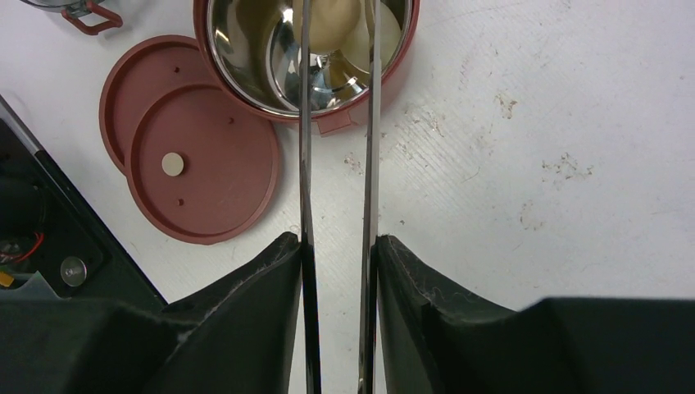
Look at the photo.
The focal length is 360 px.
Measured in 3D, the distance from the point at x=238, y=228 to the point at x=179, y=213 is 6.2 centimeters.
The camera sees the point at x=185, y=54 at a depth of 33.0 centimeters.
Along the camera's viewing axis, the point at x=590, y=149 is 28.0 centimeters out.
